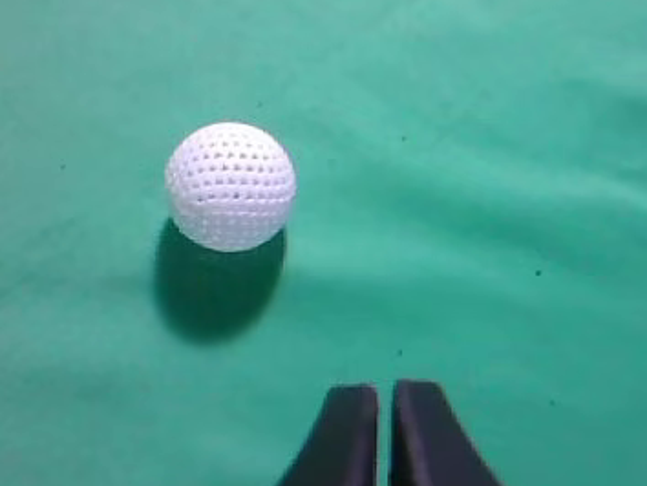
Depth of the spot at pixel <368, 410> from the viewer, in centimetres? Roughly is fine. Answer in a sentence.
The spot at pixel <368, 410> appears at a camera distance of 11 centimetres.

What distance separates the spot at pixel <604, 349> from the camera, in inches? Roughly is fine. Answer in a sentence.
The depth of the spot at pixel <604, 349> is 11 inches.

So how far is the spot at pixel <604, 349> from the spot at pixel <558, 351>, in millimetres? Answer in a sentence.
Measured point to point, the spot at pixel <604, 349> and the spot at pixel <558, 351> are 15 millimetres apart.

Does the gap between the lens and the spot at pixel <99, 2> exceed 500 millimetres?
no

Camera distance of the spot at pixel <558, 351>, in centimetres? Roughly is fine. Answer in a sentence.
The spot at pixel <558, 351> lies at roughly 28 centimetres from the camera.

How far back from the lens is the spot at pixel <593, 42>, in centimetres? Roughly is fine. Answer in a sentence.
The z-distance from the camera to the spot at pixel <593, 42> is 32 centimetres.

